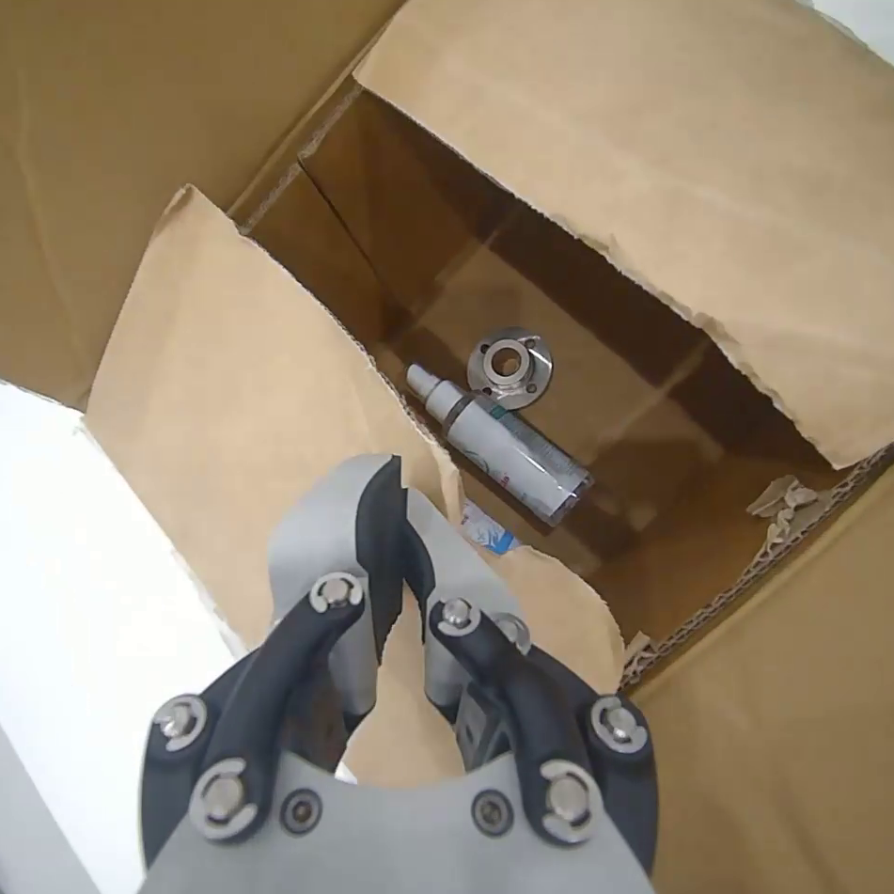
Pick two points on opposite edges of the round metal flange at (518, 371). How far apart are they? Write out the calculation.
Physical span ≈ 5.6 cm
Edge pixels: (470, 355), (549, 381)
Span in pixels = sqrt((549 - 470)^2 + (381 - 355)^2) = 83 px
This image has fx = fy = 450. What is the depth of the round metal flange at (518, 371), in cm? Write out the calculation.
Distance from the camera = focal length * physical span / span in pixels = 450 * 5.6 / 83 = 30.4 cm
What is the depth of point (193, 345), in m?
0.167
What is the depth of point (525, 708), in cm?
7.0
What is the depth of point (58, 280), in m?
0.167
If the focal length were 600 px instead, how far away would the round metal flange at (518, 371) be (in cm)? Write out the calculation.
Distance from the camera = focal length * physical span / span in pixels = 600 * 5.6 / 83 = 40.5 cm
